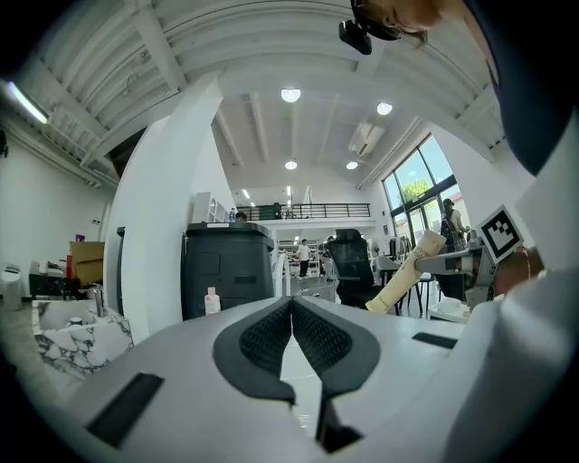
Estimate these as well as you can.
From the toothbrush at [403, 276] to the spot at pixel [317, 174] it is 22.6 feet.
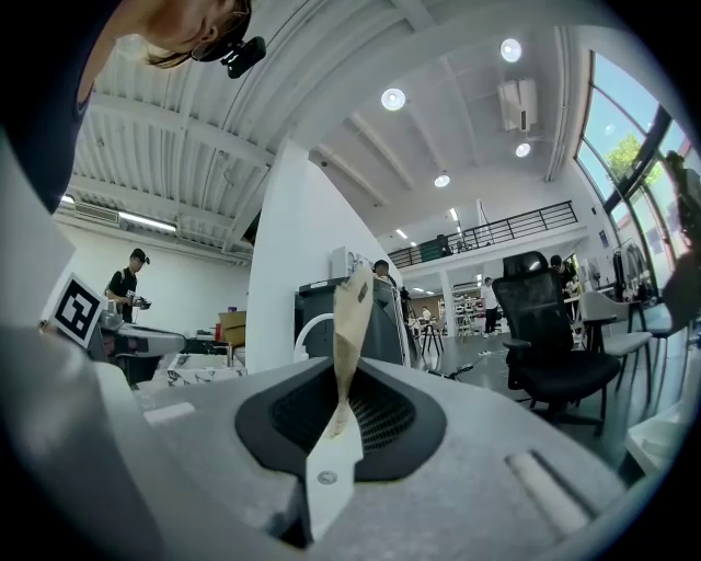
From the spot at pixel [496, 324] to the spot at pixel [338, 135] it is 23.8 feet.
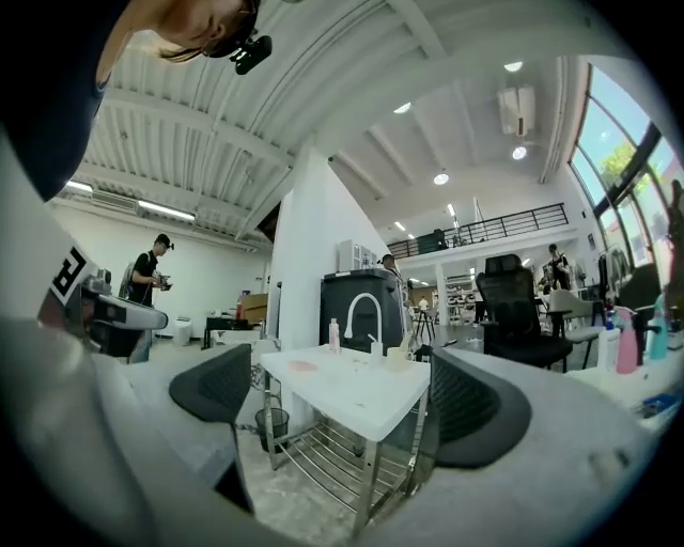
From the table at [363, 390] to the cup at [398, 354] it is 0.8 feet.
